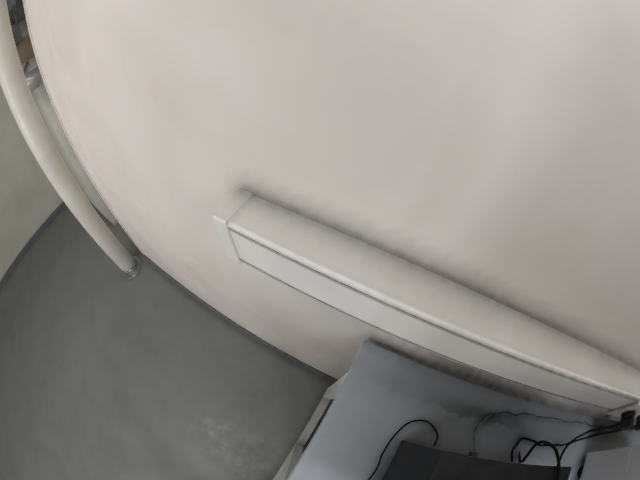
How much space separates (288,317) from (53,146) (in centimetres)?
139.7

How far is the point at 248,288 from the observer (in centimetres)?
65.5

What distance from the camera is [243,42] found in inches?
6.58

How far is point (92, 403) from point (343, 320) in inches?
69.98

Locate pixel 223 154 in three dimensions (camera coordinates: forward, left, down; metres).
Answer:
(0.294, 0.123, -0.109)

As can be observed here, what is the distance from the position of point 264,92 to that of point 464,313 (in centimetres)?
29.6

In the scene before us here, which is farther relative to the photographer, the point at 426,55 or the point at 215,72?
the point at 215,72

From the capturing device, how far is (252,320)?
0.977 metres

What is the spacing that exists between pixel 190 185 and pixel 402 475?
0.601m

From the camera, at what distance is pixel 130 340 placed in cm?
121.1

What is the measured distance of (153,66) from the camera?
225 millimetres

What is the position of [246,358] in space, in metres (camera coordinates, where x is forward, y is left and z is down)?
(1.249, 0.403, 0.650)

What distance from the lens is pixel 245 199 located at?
1.025 ft

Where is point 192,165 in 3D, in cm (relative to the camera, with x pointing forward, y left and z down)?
(34.9, 19.8, -11.6)

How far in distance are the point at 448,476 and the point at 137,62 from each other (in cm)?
70.1

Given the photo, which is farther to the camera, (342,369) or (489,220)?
(342,369)

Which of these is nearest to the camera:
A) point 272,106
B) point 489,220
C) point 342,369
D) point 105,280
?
point 489,220

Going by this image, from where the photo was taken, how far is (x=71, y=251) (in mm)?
1550

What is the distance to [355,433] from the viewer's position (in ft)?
1.210

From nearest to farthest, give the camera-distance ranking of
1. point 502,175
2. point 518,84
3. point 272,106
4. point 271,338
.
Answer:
point 518,84, point 502,175, point 272,106, point 271,338

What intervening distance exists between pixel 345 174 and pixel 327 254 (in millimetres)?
88

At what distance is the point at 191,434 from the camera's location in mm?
945

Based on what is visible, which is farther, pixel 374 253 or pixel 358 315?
pixel 358 315
